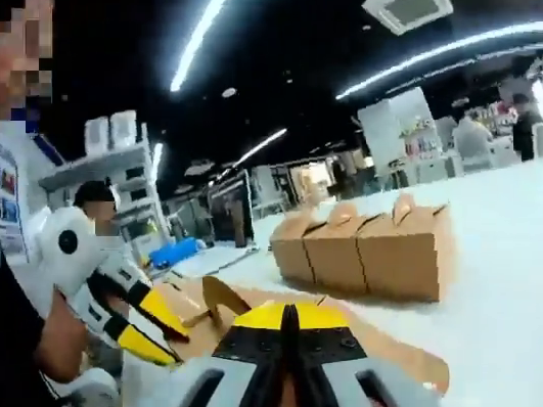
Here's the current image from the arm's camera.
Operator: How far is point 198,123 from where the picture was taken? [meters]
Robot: 3.762 meters.
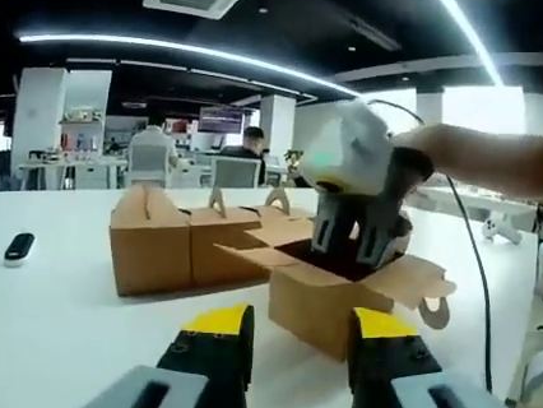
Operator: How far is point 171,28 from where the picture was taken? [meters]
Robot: 2.933 meters.
